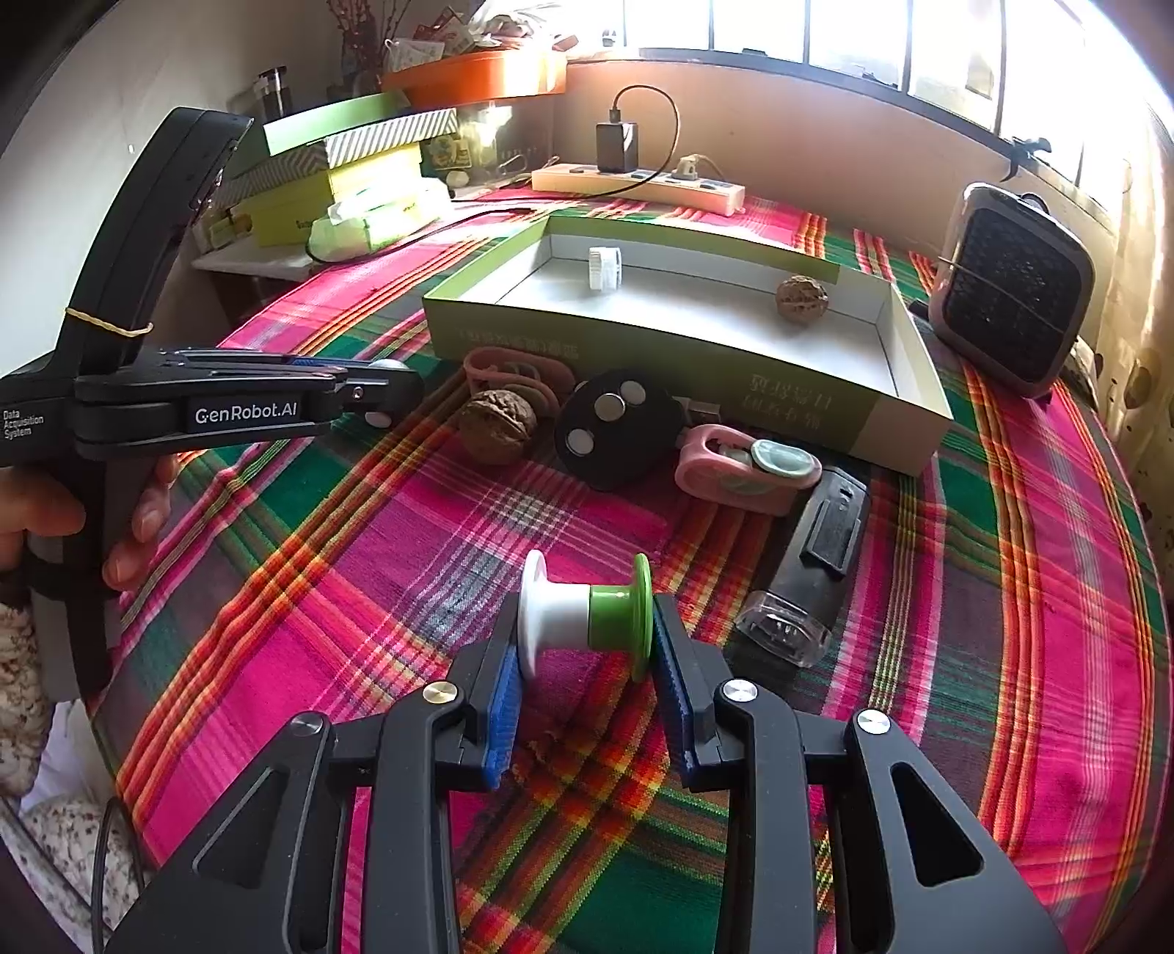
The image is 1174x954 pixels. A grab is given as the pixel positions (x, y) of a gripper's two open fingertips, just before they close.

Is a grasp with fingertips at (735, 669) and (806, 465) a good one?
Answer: Yes

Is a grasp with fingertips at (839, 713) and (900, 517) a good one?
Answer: No

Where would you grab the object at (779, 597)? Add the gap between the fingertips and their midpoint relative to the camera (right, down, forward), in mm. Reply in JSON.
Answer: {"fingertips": [[713, 540], [875, 648]], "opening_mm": 64, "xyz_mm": [65, 31, 125]}

